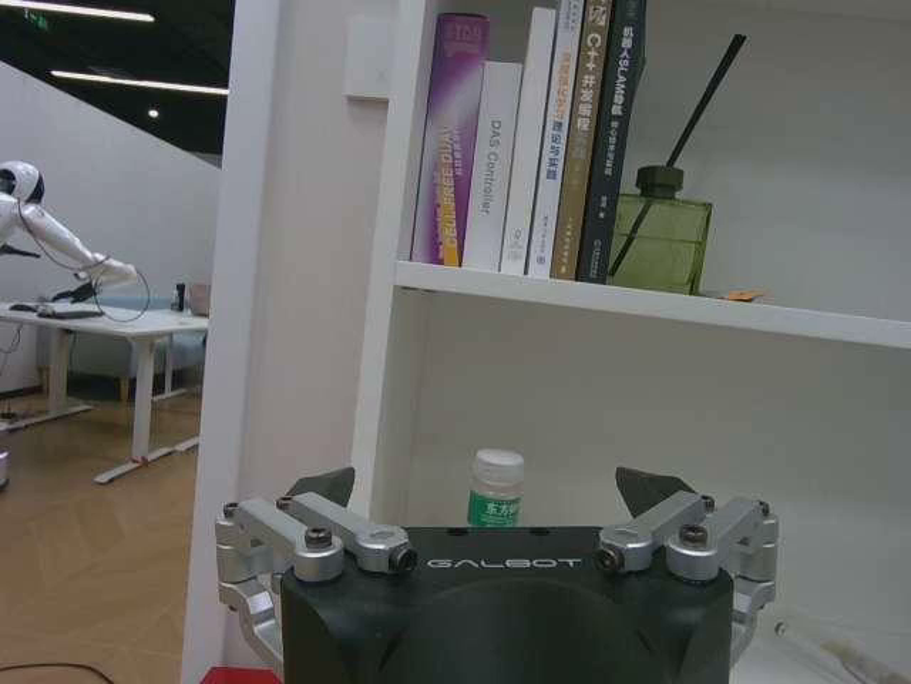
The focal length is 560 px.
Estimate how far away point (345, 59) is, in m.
0.636
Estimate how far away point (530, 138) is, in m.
0.442
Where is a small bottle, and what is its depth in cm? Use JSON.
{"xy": [498, 470], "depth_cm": 43.6}
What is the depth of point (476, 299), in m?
0.645
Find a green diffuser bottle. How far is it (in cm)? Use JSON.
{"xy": [659, 252], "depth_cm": 50.5}
